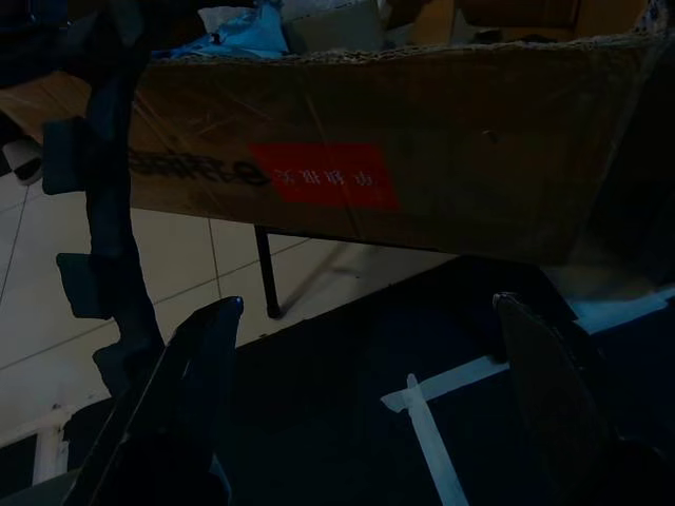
Measured from the camera, the closer of the surface at (667, 263) and the surface at (277, 290) is the surface at (667, 263).
From the camera's viewpoint, the closer of the surface at (562, 413) and the surface at (465, 409) is the surface at (562, 413).
In camera coordinates, the surface at (555, 388) has a depth of 78 mm.
Between the surface at (544, 118) and the surface at (556, 246), the more distant from the lens is the surface at (556, 246).
Going straight from the surface at (544, 118) to the surface at (667, 263) covers 599 mm.
The direct distance between the surface at (465, 409) and the surface at (556, 246) works out to 441 mm.
